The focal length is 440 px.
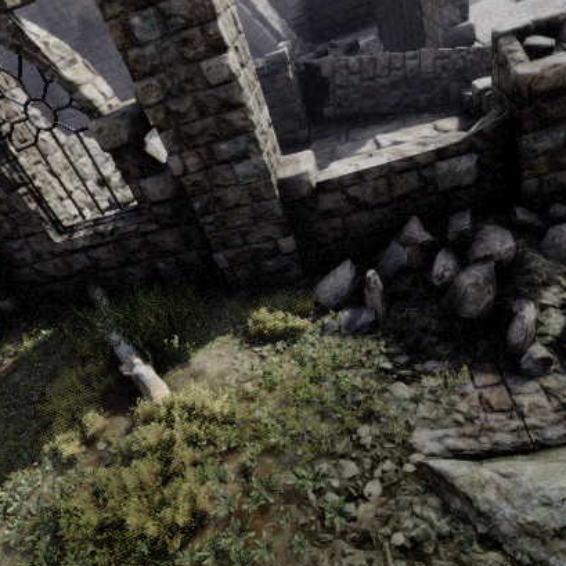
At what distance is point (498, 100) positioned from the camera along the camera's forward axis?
6591mm

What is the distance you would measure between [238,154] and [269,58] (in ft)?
16.3

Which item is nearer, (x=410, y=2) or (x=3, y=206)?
(x=3, y=206)

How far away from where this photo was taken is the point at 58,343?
23.9 feet

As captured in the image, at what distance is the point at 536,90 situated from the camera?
18.2ft

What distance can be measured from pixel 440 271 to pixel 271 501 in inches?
138

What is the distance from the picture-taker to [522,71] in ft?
18.2

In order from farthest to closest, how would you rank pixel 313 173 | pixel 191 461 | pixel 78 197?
pixel 78 197, pixel 313 173, pixel 191 461

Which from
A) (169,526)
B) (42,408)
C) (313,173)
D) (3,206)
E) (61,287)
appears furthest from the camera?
(61,287)

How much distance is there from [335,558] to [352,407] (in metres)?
1.64

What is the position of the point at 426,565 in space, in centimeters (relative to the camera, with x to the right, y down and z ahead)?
(120, 237, 354)

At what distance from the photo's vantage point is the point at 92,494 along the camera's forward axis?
457cm

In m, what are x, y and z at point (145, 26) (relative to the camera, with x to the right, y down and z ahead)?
(-1.62, -3.02, 5.49)

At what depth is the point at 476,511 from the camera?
3752 mm

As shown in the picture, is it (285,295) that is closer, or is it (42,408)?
(42,408)

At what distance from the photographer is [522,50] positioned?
19.3 feet

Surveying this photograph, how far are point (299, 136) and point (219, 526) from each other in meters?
9.18

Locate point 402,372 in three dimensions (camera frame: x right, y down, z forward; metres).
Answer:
(1.44, 1.10, 5.25)

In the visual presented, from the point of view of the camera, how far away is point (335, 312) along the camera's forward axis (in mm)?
6555

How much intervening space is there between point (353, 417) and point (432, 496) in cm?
119

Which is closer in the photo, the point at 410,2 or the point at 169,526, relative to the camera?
the point at 169,526

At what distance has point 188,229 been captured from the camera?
7.45 metres

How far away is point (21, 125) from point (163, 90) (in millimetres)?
5795
